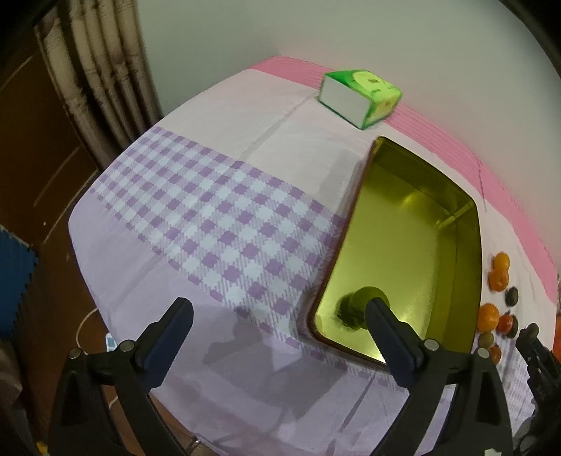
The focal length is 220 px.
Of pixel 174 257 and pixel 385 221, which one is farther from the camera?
pixel 385 221

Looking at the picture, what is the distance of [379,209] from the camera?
22.9 cm

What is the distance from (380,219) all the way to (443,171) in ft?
0.693

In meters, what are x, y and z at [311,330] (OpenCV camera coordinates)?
(0.021, 0.059, 0.130)

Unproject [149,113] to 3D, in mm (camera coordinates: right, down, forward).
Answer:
(-626, -605, 779)

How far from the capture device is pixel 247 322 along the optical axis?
16.9cm

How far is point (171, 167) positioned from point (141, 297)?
15.3cm

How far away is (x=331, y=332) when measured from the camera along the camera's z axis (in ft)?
0.563

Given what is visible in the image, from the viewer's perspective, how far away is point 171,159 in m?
0.231

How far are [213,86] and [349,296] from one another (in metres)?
0.400

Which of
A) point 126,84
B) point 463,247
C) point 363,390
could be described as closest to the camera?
point 363,390

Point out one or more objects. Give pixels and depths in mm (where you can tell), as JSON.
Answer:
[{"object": "curtain", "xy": [105, 70]}, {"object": "green tissue box", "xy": [361, 96], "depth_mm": 250}, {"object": "checked cloth", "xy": [228, 218], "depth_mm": 205}]

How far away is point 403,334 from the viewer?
7.2 cm

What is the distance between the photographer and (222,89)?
30.8 cm

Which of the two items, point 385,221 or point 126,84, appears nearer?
point 385,221

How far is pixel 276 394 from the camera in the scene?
146 millimetres

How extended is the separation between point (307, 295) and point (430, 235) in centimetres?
17.9

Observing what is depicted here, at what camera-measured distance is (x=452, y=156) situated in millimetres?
315
